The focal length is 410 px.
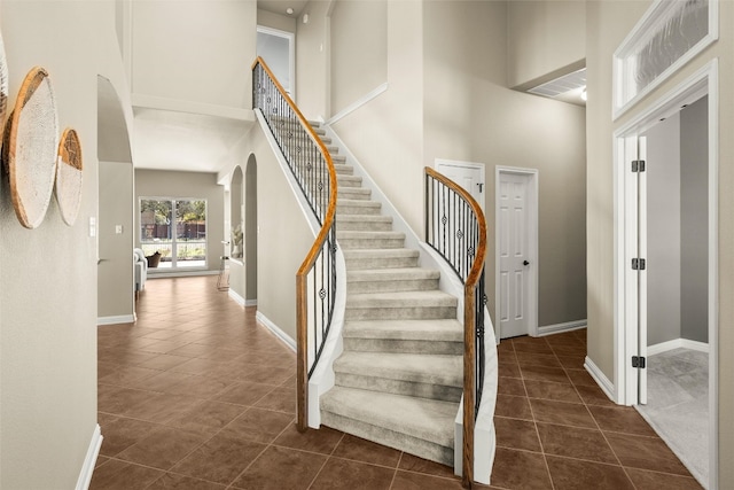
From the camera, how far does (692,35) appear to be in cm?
240

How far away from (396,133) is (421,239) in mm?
1372

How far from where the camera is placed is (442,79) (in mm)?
4734

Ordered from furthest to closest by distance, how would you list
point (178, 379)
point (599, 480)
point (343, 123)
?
point (343, 123) > point (178, 379) > point (599, 480)

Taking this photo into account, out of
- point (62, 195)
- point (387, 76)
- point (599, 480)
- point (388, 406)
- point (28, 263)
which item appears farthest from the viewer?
point (387, 76)

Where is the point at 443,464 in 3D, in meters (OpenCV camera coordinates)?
(0.46, 1.33, 2.51)

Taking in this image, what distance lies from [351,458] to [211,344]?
3.09m

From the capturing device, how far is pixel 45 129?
4.58ft

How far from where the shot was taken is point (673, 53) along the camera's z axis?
8.64ft

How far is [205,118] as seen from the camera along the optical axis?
21.6ft

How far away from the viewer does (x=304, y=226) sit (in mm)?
4531

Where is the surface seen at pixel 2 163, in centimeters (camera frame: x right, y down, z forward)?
(-100, -22, 114)

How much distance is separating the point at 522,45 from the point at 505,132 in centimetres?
107

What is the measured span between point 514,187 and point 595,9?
6.98 ft

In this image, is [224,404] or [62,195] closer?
[62,195]

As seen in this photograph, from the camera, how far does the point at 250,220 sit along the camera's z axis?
25.2 feet

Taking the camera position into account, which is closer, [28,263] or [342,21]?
[28,263]

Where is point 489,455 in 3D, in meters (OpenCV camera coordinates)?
(0.70, 1.20, 2.37)

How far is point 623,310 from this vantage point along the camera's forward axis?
11.0 feet

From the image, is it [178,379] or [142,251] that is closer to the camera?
[178,379]

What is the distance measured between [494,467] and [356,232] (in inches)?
110

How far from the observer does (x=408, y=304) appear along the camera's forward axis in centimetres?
375

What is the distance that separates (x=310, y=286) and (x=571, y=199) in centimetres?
391
